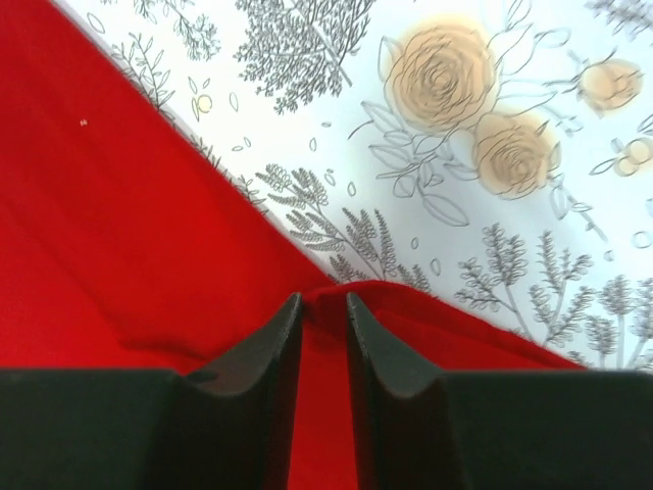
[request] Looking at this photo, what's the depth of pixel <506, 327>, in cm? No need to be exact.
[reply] 16 centimetres
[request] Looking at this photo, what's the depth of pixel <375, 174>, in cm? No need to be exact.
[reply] 16 centimetres
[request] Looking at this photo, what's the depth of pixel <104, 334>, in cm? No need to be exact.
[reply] 21 centimetres
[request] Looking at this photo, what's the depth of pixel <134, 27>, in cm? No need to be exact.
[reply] 18 centimetres
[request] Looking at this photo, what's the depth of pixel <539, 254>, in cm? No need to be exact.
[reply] 16 centimetres
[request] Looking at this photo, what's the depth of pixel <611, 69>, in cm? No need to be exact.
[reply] 14 centimetres
